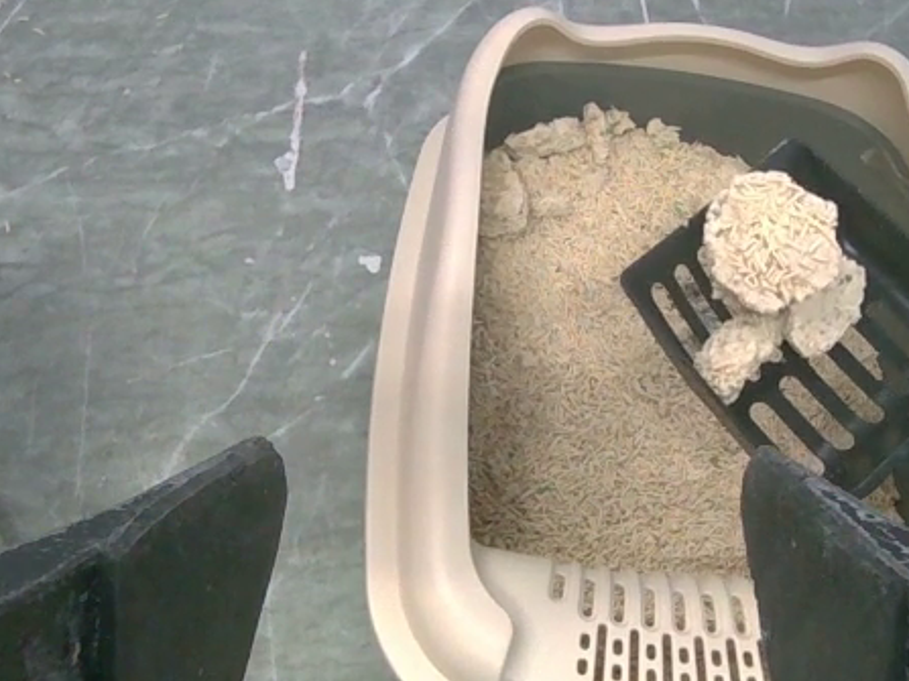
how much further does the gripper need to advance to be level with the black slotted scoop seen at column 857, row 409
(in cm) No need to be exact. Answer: 11 cm
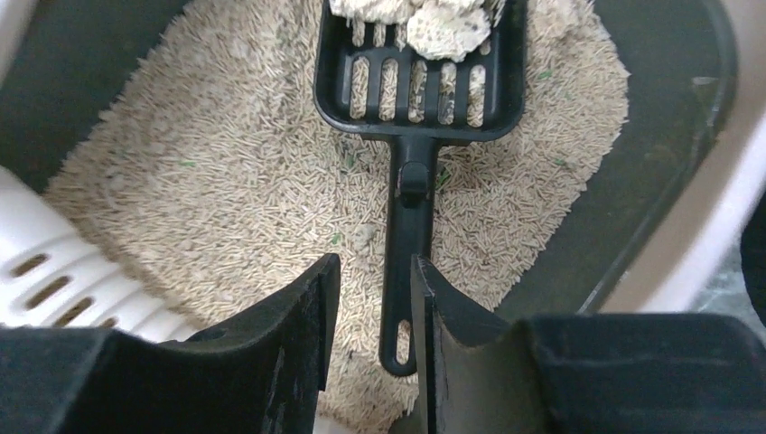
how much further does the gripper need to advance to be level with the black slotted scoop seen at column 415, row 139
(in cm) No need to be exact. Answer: 6 cm
